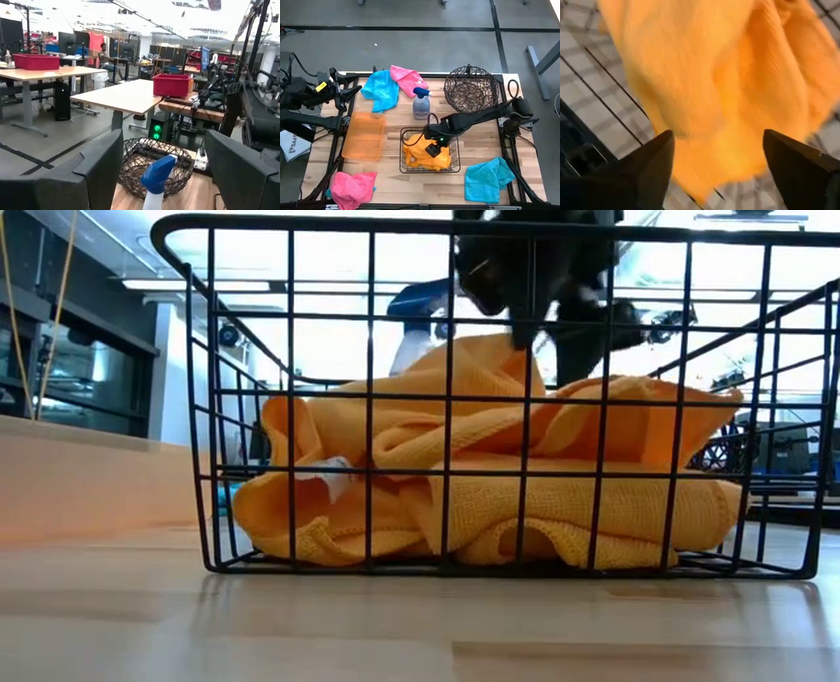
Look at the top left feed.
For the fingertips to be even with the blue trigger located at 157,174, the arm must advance 20 centimeters.
